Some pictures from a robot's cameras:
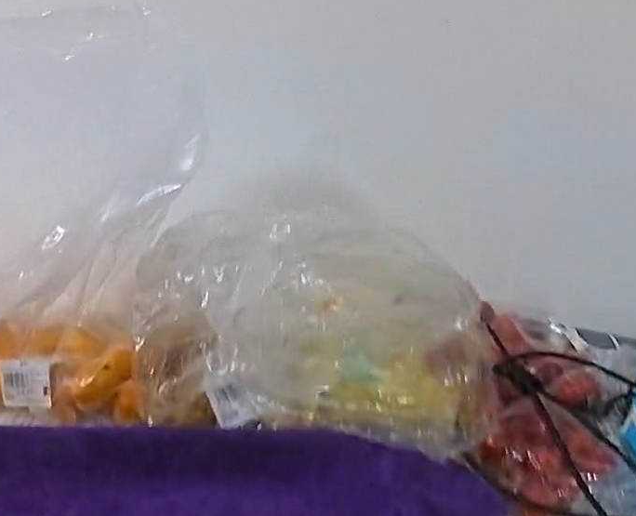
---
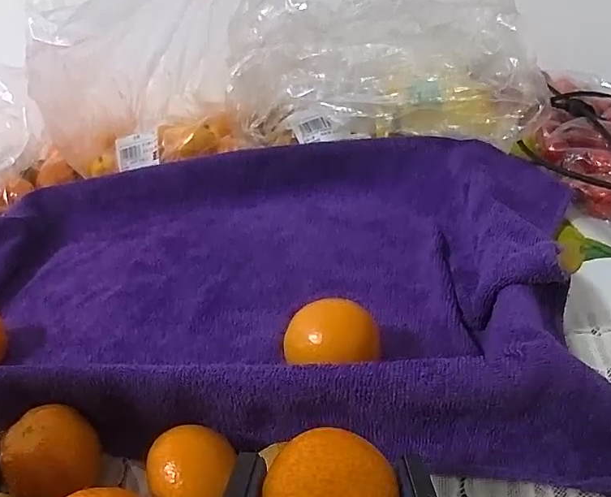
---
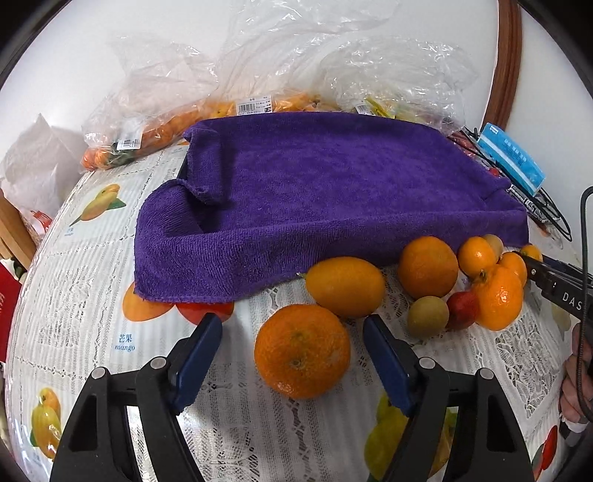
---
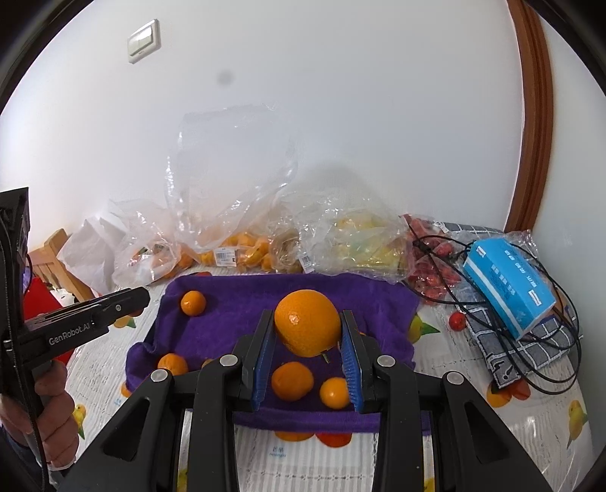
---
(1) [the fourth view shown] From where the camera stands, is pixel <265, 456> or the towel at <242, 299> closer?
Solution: pixel <265, 456>
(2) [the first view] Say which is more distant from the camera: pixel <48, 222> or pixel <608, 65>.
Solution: pixel <608, 65>
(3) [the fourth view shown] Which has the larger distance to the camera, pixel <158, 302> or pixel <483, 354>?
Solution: pixel <158, 302>
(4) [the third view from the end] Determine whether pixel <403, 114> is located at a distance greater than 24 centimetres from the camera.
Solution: yes
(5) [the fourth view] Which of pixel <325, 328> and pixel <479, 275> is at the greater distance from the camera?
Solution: pixel <479, 275>
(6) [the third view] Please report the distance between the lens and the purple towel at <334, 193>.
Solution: 18.5 centimetres
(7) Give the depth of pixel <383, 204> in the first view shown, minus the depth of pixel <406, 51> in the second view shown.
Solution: 16.5 centimetres
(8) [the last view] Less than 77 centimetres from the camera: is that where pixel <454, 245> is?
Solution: yes
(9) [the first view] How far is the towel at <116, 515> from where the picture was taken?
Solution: 28.4 centimetres
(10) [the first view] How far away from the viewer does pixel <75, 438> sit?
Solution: 30.9 centimetres
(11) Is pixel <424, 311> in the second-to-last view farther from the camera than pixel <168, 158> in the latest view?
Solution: no
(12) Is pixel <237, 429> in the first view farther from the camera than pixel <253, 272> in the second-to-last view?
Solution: yes
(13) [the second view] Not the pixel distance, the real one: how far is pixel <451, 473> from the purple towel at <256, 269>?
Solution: 15.1 centimetres
